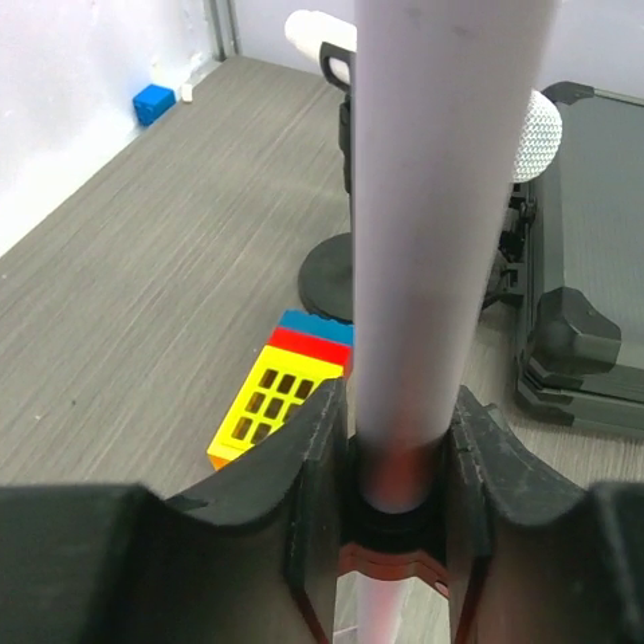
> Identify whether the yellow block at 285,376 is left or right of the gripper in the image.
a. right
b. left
b. left
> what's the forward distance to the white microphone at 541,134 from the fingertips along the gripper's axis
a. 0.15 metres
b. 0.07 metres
a. 0.15 metres
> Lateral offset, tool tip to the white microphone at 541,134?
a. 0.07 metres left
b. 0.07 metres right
b. 0.07 metres right
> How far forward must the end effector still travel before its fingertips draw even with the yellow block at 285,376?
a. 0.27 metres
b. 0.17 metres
b. 0.17 metres
